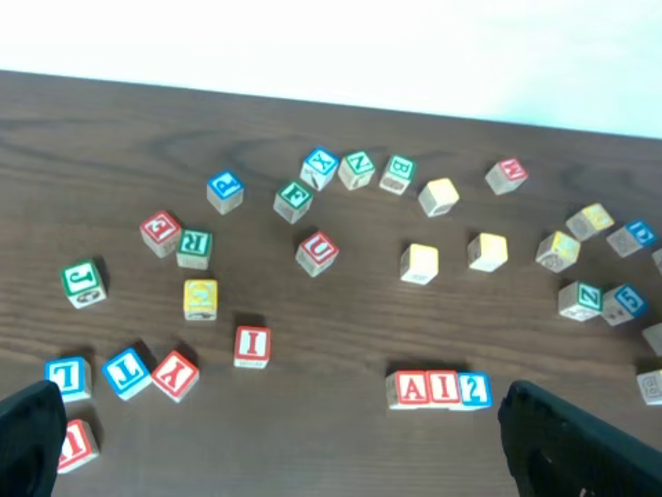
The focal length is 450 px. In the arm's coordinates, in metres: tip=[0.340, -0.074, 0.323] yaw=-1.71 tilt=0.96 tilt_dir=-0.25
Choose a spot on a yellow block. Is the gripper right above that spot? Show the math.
Yellow block: at (200, 289)
Spot straight below the gripper: (216, 468)
Offset right in the picture ≈ -0.026 m
Offset up in the picture ≈ 0.151 m
Picture right, in the arm's axes = (cos(yaw), sin(yaw)) = (cos(-1.71), sin(-1.71)) = (-0.139, -0.990)
Picture up, in the arm's axes = (-sin(yaw), cos(yaw)) = (0.990, -0.139)
Move = offset right × picture right + offset up × picture up = -0.026 × (-0.139, -0.990) + 0.151 × (0.990, -0.139) = (0.153, 0.005) m
Target = tip + move = (0.340, -0.074) + (0.153, 0.005) = (0.493, -0.069) m
Length of the move = √(0.153² + 0.005²) = 0.153 m
Lined up (within 0.02 m)? 0.153 ≥ 0.02, so no
